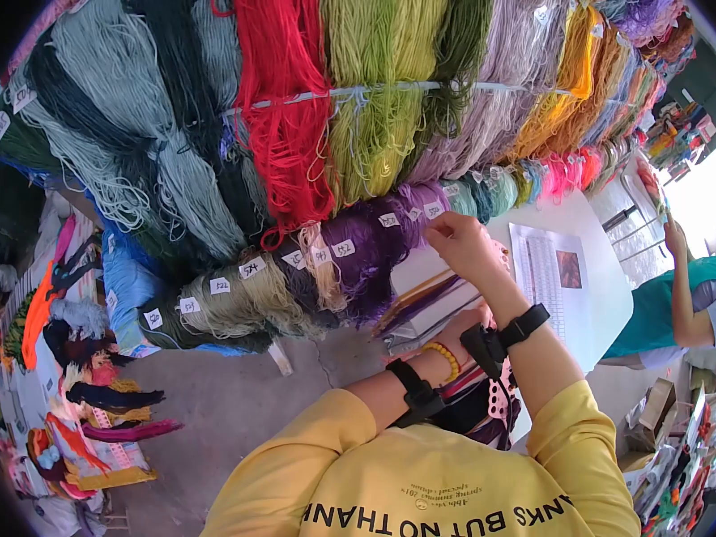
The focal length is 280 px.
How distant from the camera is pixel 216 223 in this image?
10.89 inches

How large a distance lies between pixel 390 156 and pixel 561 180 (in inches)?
19.23

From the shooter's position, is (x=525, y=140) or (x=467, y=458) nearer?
(x=467, y=458)

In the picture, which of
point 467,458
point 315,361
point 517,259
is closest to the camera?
point 467,458

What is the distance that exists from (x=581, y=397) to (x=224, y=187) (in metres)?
0.42

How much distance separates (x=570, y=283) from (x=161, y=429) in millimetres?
1354

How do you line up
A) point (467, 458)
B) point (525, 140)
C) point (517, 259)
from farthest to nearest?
point (517, 259) > point (525, 140) > point (467, 458)

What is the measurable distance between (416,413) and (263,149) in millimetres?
353

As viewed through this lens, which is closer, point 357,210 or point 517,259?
point 357,210

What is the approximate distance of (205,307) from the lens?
295mm

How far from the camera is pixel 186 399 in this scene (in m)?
1.11

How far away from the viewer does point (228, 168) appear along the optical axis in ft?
0.70

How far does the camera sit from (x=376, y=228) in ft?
1.17

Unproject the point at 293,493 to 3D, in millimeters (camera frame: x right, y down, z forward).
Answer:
(-57, 186, 168)

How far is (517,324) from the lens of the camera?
0.27m

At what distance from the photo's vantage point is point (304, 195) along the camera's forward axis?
0.912ft

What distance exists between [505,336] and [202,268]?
0.38 meters

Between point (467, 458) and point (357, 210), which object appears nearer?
point (467, 458)

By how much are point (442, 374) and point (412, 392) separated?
0.163 feet

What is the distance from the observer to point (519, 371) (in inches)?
10.53

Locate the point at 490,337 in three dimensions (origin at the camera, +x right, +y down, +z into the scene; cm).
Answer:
(15.2, 8.0, 28.6)

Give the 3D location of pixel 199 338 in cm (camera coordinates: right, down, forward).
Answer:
(-21.7, 9.4, 32.3)

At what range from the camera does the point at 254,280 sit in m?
0.31
